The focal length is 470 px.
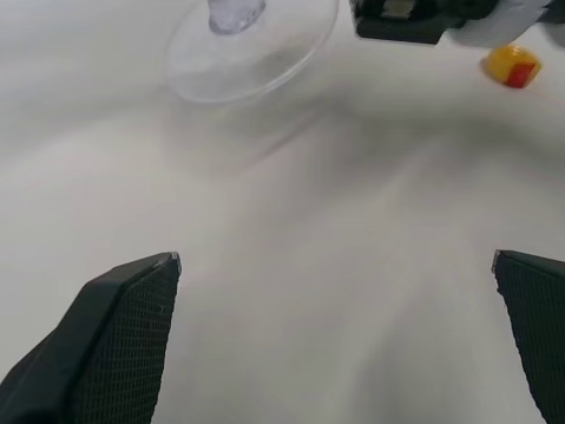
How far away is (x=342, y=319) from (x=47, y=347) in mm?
100

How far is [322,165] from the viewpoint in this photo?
197mm

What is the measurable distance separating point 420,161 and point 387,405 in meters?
0.113

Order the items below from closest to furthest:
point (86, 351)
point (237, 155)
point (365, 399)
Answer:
point (86, 351) < point (365, 399) < point (237, 155)

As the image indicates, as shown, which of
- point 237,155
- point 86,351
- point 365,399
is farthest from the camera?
point 237,155

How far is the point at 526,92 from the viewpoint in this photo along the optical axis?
260 mm

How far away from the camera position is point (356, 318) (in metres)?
0.149

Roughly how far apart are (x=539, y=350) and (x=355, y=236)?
94 mm

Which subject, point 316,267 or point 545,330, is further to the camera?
point 316,267

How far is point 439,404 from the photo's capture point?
13.2cm

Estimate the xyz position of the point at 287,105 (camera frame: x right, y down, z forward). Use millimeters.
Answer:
(2, -50, 219)

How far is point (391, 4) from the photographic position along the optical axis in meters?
0.133

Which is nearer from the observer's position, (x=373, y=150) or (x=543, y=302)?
(x=543, y=302)

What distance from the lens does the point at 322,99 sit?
8.84 inches

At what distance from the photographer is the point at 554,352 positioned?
77mm

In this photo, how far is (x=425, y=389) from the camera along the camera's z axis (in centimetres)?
13.5

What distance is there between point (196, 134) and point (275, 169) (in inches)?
1.48

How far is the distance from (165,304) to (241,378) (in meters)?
0.039

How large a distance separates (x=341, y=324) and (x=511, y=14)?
0.106m

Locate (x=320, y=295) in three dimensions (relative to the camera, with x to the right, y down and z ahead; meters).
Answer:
(0.012, 0.028, 0.152)

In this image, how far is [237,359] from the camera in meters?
0.124

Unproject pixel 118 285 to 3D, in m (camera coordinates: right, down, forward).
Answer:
(-0.027, 0.012, 0.076)

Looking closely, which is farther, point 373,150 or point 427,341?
point 373,150
